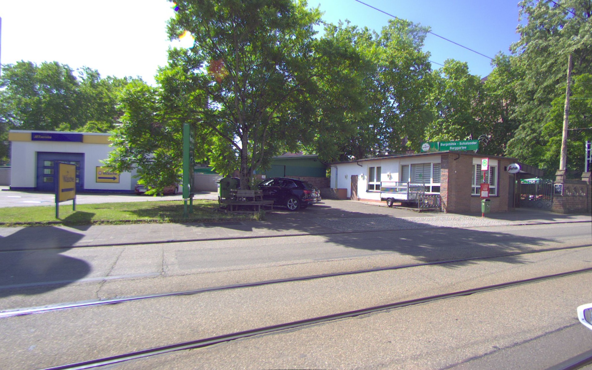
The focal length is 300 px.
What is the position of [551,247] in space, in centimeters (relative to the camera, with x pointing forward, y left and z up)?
(779, -650, -148)

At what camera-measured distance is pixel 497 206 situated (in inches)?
776

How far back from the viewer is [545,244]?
799cm

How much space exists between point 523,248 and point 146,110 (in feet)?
43.8

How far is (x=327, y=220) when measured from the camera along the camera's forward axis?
37.9 feet

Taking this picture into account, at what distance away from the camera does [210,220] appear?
10391 mm

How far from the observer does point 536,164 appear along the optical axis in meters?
25.2

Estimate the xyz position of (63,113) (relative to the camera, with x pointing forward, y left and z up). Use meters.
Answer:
(50.98, 39.45, 11.92)

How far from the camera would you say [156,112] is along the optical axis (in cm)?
1285

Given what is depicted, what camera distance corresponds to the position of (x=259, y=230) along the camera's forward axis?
350 inches

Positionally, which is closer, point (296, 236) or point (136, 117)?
point (296, 236)

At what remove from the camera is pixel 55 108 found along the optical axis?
42340 millimetres

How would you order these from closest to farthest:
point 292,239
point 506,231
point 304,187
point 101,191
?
1. point 292,239
2. point 506,231
3. point 304,187
4. point 101,191

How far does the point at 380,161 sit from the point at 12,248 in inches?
807

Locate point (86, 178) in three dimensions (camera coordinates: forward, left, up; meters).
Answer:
(23.68, 16.52, 0.68)

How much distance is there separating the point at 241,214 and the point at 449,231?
7.15 m

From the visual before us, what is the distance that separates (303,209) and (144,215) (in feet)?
23.5

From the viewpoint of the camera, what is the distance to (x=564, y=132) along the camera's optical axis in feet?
86.9

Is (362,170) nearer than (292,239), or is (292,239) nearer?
(292,239)

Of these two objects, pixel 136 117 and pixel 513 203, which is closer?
pixel 136 117

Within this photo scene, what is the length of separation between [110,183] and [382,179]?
20912mm

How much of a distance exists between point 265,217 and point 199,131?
25.3 feet

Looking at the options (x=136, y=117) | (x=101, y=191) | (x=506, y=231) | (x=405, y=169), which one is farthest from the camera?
(x=101, y=191)
